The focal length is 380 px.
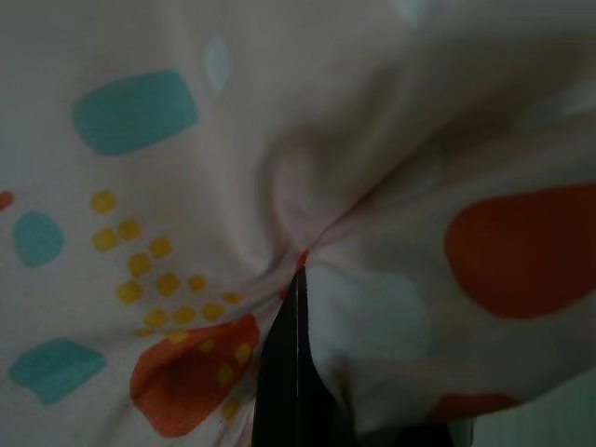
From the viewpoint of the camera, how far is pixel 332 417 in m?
0.063

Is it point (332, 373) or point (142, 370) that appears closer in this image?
point (332, 373)

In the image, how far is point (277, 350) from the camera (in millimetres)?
75

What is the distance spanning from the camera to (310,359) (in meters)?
0.068

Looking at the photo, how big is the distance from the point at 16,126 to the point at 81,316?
4.2 centimetres

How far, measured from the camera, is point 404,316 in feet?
0.216

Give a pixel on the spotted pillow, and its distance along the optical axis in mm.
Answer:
[372, 186], 77 mm

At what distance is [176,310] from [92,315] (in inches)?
0.71

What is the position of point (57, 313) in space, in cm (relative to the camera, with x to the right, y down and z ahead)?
(-5.4, 2.1, 8.4)

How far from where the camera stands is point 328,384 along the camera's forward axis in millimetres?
66

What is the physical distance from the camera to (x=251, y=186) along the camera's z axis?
0.081 metres

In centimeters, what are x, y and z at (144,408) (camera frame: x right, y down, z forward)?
(-3.7, 4.6, 9.1)

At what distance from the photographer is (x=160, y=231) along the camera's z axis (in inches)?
3.35

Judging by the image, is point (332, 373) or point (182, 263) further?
point (182, 263)

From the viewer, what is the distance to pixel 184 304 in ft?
0.301

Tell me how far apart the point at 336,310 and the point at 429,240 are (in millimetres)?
21

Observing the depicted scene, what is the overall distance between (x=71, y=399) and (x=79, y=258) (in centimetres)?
3.4
